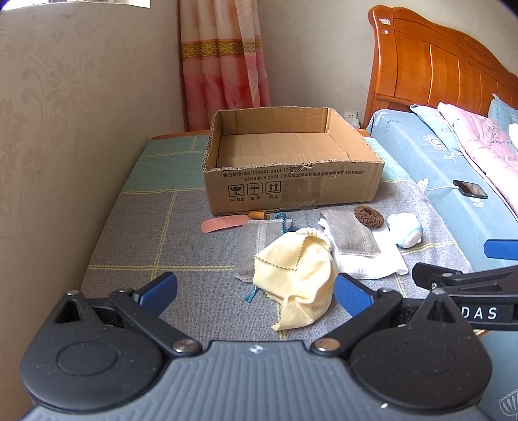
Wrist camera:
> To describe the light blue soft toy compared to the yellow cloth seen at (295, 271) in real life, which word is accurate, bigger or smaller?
Smaller
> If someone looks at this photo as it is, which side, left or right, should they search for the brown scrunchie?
Right
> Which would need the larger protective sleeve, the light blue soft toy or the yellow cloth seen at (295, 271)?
The yellow cloth
